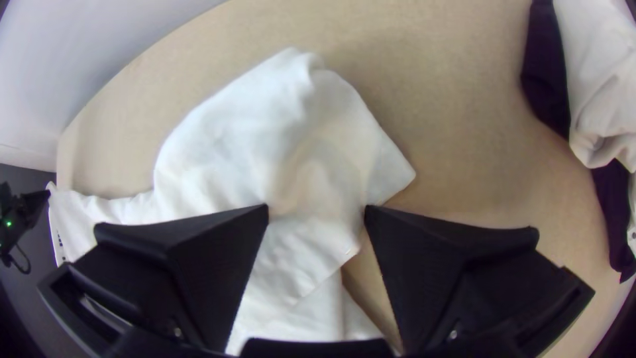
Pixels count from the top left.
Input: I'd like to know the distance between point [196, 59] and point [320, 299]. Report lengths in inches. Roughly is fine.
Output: 8
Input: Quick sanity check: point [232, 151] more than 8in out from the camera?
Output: No.
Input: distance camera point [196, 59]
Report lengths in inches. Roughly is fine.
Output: 7
